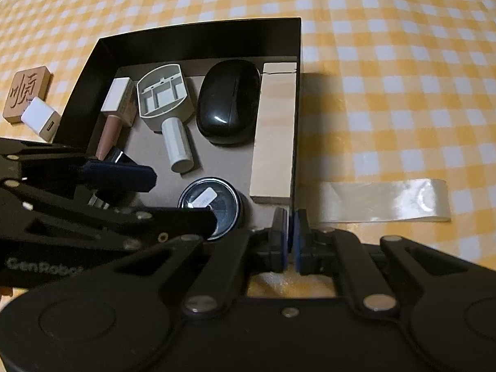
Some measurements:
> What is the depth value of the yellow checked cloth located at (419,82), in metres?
0.277 m, roughly.
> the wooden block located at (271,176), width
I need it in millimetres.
Close to 31 mm.
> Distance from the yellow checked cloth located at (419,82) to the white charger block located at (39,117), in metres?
Close to 0.415 m.
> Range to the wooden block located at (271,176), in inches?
It's about 8.7 in away.
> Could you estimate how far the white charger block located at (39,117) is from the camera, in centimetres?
It's 25.9 cm away.
